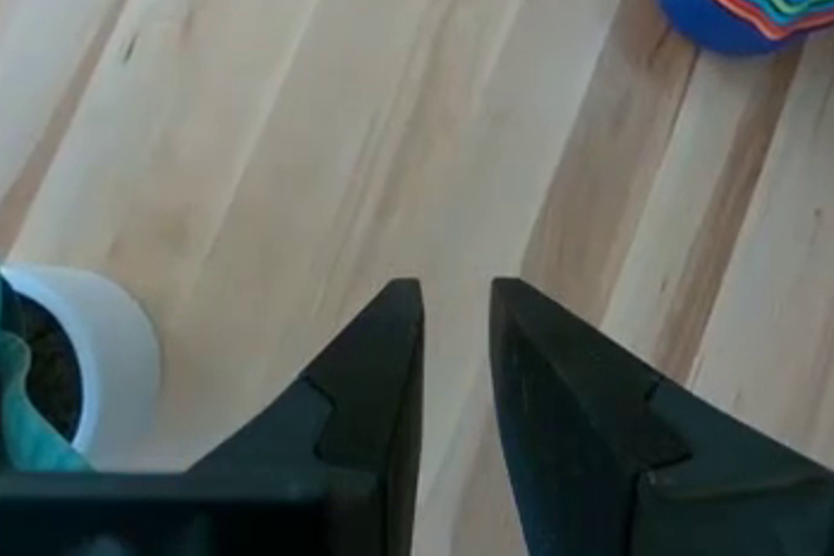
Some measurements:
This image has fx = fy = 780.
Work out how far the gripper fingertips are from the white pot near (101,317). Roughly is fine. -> Around 25 cm
